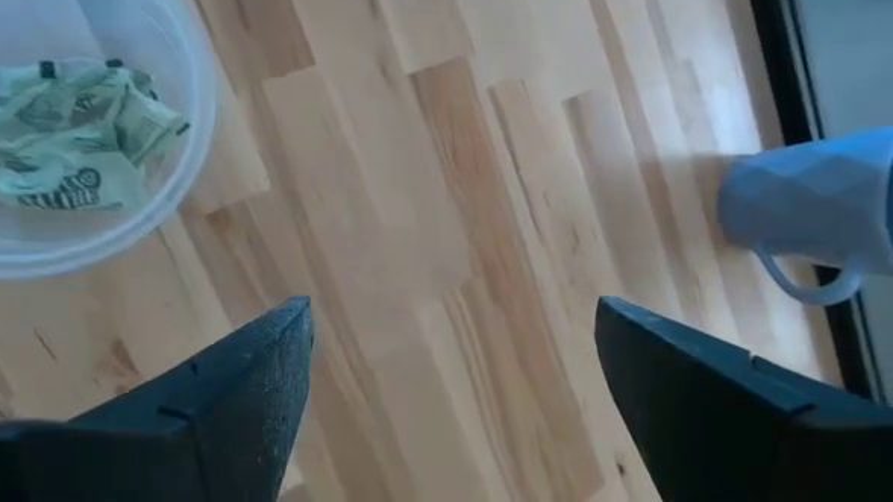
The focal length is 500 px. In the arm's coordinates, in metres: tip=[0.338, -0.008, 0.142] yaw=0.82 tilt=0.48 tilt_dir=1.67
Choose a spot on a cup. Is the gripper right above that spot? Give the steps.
Cup: pixel (804, 196)
Where the gripper would land: (339, 263)
Gap right in the picture: about 0.273 m
Gap up in the picture: about 0.039 m
Picture right, in the arm's axes = (cos(yaw), sin(yaw)) = (cos(0.82), sin(0.82)) = (0.682, 0.731)
Picture up, in the arm's axes = (-sin(yaw), cos(yaw)) = (-0.731, 0.682)
Move = gap right * picture right + gap up * picture up = 0.273 * (0.682, 0.731) + 0.039 * (-0.731, 0.682) = (0.158, 0.226) m
Target = tip + move = (0.338, -0.008) + (0.158, 0.226) = (0.496, 0.218) m
Length of the move = sqrt(0.158^2 + 0.226^2) = 0.276 m
Lined up (within 0.02 m)? 0.276 >= 0.02, so no
